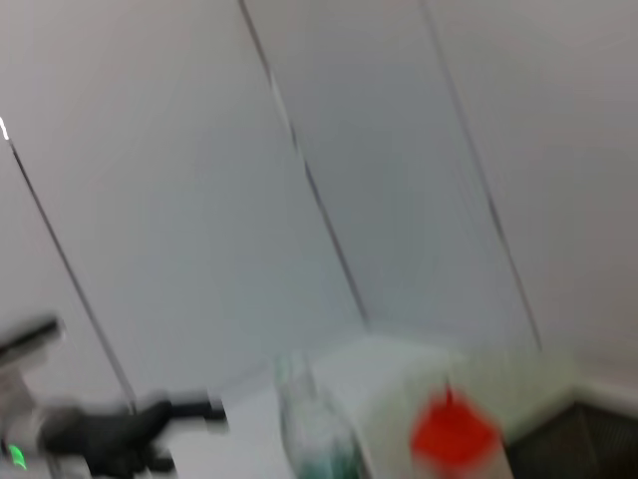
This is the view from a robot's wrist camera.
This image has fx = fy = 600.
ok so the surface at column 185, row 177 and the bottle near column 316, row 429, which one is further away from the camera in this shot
the surface at column 185, row 177

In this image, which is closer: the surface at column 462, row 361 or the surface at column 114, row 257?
the surface at column 462, row 361

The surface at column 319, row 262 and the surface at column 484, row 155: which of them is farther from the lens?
the surface at column 319, row 262

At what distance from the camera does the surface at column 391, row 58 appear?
~72 centimeters

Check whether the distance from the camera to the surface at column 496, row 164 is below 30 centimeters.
nope

